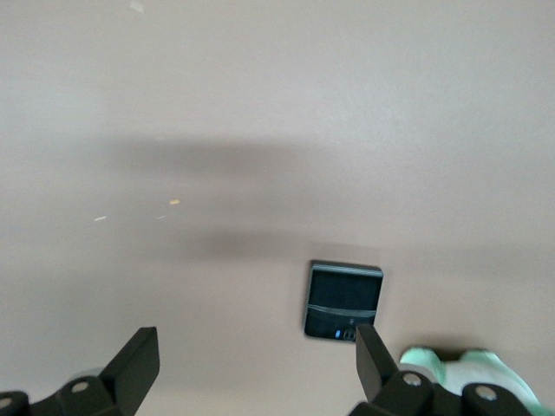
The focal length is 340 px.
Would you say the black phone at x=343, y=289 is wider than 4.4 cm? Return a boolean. True
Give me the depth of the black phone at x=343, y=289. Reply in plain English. The black phone at x=343, y=289 sits 33.6 cm from the camera.
